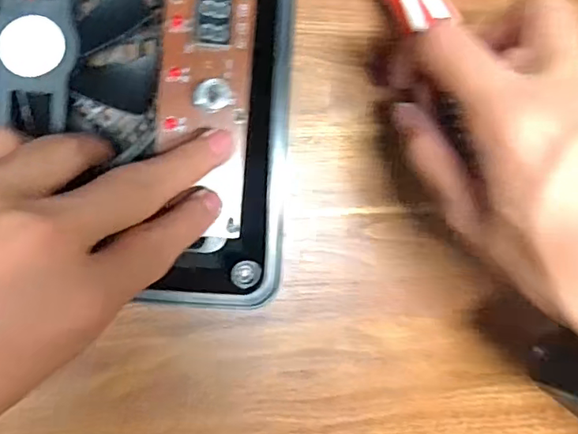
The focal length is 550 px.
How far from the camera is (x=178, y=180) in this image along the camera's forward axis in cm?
20.6

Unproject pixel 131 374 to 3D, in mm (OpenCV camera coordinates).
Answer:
(-86, 84, 294)

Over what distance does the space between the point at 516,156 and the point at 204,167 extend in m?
0.117

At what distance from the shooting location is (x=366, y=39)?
0.307 metres

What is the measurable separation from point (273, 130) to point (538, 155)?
102 mm

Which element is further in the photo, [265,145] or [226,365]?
[226,365]

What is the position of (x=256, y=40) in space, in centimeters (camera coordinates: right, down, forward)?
(-1.6, -7.9, 24.3)

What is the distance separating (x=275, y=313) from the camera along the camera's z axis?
312 millimetres

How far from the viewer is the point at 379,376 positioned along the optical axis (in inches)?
13.09

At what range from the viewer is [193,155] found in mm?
215

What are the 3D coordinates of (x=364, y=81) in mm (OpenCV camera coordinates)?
(40, -75, 310)

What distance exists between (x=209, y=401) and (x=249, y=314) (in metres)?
0.053

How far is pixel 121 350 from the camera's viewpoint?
29.0 centimetres

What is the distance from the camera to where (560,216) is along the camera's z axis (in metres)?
0.215

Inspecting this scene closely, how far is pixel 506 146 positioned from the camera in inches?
8.76

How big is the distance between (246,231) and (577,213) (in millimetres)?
125

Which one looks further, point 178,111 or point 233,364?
point 233,364

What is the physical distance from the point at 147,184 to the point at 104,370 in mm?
144

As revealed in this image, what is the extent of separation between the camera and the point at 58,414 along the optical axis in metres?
0.286

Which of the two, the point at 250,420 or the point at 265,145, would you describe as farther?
the point at 250,420
